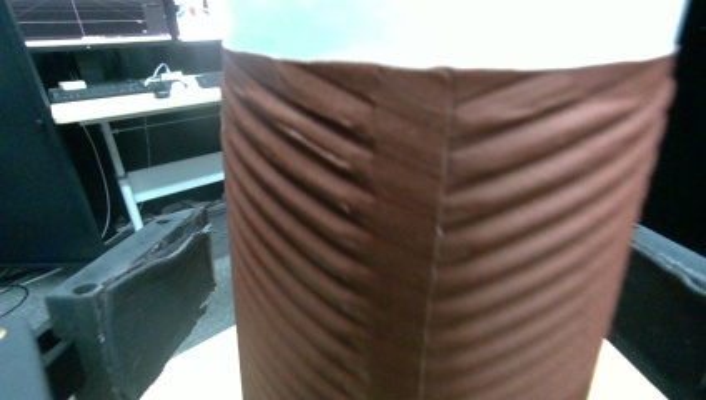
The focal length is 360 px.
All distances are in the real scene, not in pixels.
<question>distance between pixel 85,37 and pixel 222,345? Round it. Answer in a sentence.</question>
<answer>I get 5ft.</answer>
<question>Let me check the distance from pixel 42,257 to pixel 164,22. Round it. Tell me briefly.</question>
<answer>Straight line: 3ft.</answer>
<question>How far does pixel 27,69 sit from pixel 70,35? Round it. Tell me briefly.</question>
<answer>~1ft</answer>
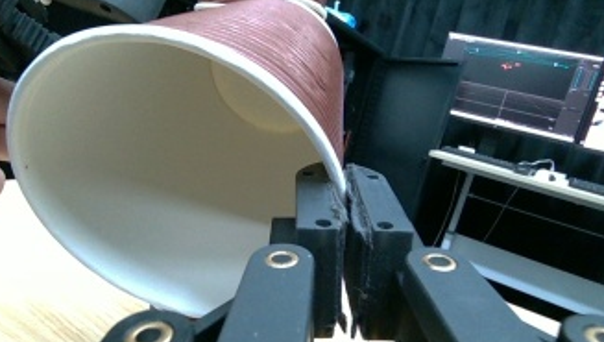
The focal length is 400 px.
<question>distance between pixel 383,145 and pixel 597,43? Round it. Answer in a sentence.</question>
<answer>I get 3ft.</answer>
<question>Let me check the distance from pixel 113,150 to pixel 484,39. Round it. Tell me briefly.</question>
<answer>Straight line: 6ft.</answer>
<question>How far does pixel 137,185 sit from pixel 531,154? Round it. Tell me briefly.</question>
<answer>~6ft</answer>
